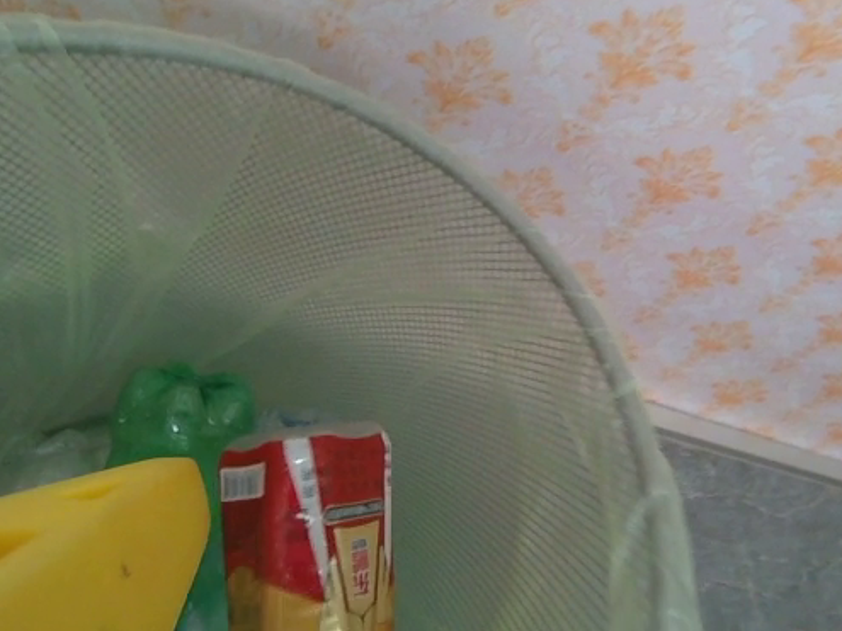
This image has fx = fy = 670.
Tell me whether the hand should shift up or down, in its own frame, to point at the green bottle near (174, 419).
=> Down.
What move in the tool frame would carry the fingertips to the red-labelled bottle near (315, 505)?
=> Left by 77 mm, down by 119 mm and forward by 105 mm.
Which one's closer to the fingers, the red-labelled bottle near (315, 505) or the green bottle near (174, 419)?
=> The red-labelled bottle.
